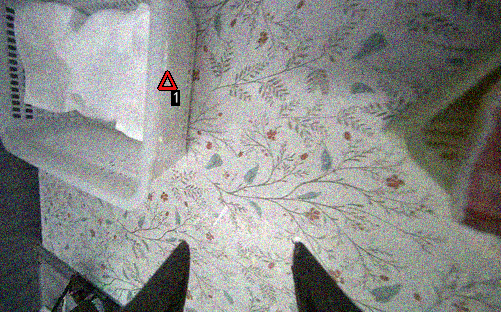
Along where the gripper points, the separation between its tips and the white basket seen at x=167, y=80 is 13.8 cm.
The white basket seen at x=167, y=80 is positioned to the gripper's left.
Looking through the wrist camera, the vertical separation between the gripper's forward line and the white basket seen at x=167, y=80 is 6.7 cm up.
